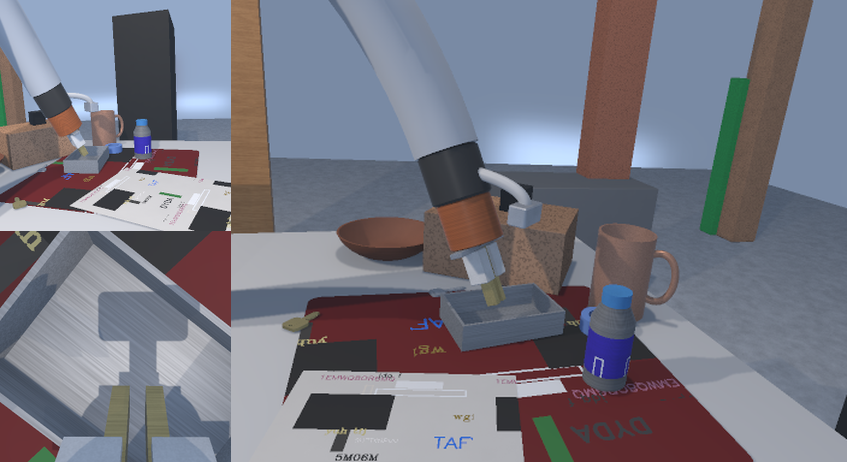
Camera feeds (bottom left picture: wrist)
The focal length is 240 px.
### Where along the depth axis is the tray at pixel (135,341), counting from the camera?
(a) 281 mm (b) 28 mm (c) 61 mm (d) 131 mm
(d)

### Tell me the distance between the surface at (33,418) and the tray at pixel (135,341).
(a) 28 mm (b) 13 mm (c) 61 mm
(c)

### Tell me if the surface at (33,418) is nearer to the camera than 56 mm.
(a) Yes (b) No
(b)

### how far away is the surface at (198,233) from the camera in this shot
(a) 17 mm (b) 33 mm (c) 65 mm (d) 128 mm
(d)

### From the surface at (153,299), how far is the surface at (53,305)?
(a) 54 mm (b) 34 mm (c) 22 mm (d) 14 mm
(a)

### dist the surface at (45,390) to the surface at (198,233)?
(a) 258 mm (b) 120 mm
(b)

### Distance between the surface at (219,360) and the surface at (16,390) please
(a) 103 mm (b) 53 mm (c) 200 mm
(a)

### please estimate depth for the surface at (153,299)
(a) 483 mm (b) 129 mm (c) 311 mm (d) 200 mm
(b)

